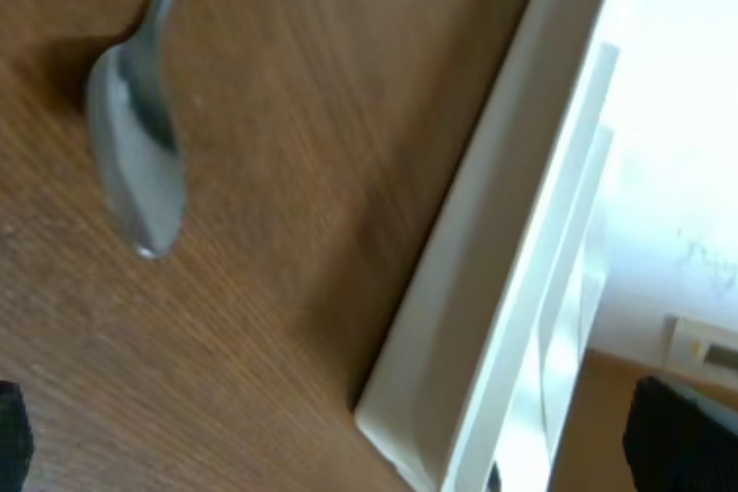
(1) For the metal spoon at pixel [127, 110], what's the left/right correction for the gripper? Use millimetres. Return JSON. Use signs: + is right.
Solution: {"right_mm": -36}
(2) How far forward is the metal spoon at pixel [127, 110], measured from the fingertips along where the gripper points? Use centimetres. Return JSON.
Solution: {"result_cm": 3.8}
